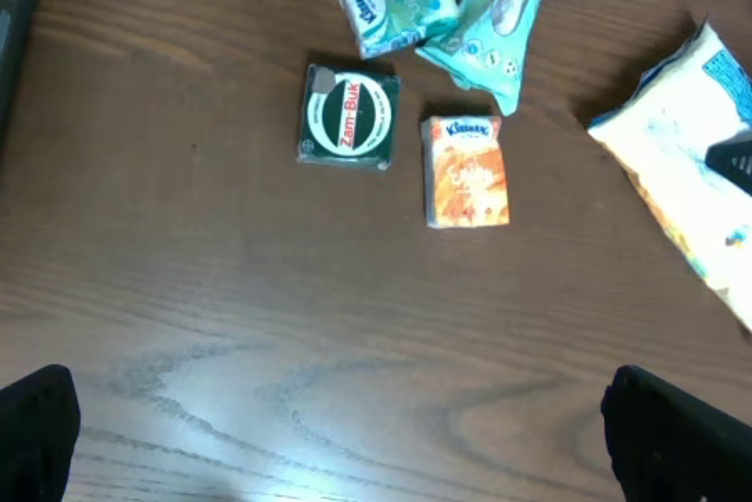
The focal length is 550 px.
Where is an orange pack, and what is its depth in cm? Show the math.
Location: (464, 162)
Edge pixels: (462, 116), (468, 225)
Apparent size = √((468 − 462)² + (225 − 116)²) = 109 px
Physical size ≈ 7.2 cm
Distance = focal length × physical size ÷ apparent size = 550 × 7.2 ÷ 109 = 36.3 cm
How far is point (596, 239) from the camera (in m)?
0.396
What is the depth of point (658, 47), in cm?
41.2
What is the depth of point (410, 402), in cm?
37.6
